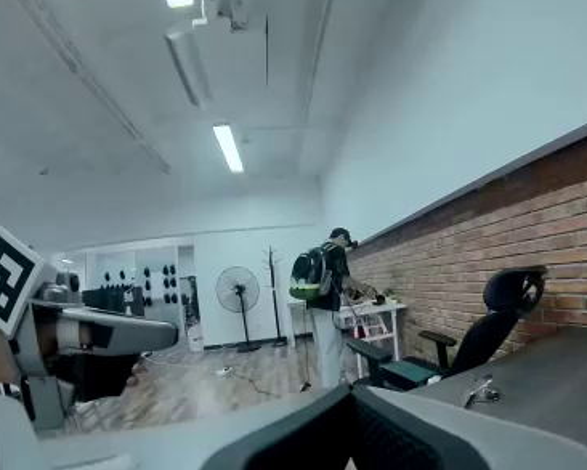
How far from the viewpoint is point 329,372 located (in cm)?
175.5

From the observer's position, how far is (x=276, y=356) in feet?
10.967

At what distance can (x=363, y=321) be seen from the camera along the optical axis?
1994 millimetres

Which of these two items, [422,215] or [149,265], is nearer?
[422,215]

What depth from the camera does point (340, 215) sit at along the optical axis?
3339 mm

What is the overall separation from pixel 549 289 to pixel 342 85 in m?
2.630

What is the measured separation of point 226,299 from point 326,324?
110.06 inches

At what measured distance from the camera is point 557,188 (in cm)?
57.7

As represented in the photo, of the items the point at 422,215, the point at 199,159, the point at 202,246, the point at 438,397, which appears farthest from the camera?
the point at 202,246

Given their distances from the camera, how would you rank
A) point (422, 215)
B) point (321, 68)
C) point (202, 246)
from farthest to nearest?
1. point (202, 246)
2. point (321, 68)
3. point (422, 215)

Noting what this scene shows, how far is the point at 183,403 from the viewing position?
207.6cm

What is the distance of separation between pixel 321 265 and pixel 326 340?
614 mm

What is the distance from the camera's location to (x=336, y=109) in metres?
2.831

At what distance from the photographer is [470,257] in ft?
3.571

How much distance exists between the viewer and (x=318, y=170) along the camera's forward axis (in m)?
4.492

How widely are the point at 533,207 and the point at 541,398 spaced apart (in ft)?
2.619

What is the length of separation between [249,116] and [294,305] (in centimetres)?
283.2

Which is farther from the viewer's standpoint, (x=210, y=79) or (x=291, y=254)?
(x=291, y=254)

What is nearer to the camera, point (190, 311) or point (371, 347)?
point (371, 347)

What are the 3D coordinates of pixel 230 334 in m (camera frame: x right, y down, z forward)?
(-1.157, 1.695, 4.090)

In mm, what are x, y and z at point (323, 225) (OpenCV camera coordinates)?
(527, -180, 4406)

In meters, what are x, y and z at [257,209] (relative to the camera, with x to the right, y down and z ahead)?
(-0.643, -0.457, 4.443)

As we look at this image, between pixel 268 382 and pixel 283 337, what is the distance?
1645mm
